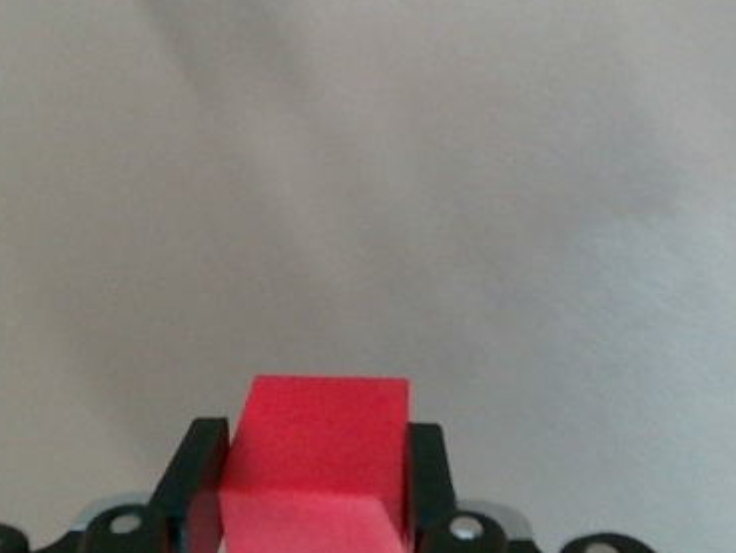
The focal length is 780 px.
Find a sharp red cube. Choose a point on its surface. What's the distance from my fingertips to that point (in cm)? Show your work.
Where the fingertips would meet: at (314, 498), depth: about 16.4 cm
Sharp red cube: at (314, 472), depth: about 13.8 cm
Forward = object depth - fingertip depth = 13.8 - 16.4 = -2.6 cm
Right of the fingertips: about 0.2 cm
Down from the fingertips: about -1.5 cm
Distance = sqrt(forward^2 + right^2 + down^2) = sqrt((-2.6)^2 + 0.2^2 + (-1.5)^2) = 3.0 cm
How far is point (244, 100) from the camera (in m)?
0.259
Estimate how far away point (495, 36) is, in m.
0.243
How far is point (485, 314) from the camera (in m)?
0.283
